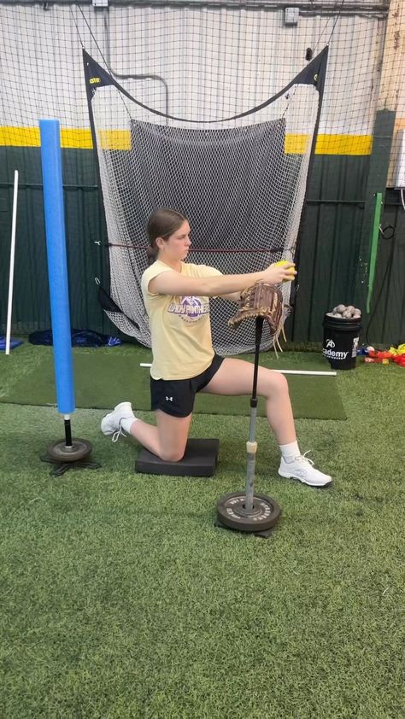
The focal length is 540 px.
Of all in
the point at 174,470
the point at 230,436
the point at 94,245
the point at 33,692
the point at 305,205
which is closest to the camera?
the point at 33,692

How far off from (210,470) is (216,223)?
229 centimetres

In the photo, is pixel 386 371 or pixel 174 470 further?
pixel 386 371

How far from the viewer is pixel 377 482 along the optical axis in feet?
8.77

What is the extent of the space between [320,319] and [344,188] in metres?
1.21

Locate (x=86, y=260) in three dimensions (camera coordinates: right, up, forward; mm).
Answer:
(-1109, 953, 5188)

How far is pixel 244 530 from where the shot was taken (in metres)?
2.22

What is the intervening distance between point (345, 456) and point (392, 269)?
257cm

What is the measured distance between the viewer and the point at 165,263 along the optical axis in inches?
97.8

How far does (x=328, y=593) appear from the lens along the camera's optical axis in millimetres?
1911

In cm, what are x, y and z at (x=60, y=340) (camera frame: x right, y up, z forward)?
(-69, 9, 264)

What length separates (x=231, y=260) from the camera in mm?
4359

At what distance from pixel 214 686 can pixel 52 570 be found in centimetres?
76

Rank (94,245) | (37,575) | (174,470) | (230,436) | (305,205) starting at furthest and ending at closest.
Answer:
1. (94,245)
2. (305,205)
3. (230,436)
4. (174,470)
5. (37,575)

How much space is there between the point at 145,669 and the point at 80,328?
4.10 m

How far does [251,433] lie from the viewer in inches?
84.6

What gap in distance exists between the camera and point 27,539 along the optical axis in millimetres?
2182

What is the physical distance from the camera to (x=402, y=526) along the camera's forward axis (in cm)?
232

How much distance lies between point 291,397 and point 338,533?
65.4 inches

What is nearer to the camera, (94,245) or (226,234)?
(226,234)

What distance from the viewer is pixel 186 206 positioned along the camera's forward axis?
14.1 ft

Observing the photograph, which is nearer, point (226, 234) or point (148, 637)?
point (148, 637)

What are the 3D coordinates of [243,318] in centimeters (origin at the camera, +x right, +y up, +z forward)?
(16, 16, 213)
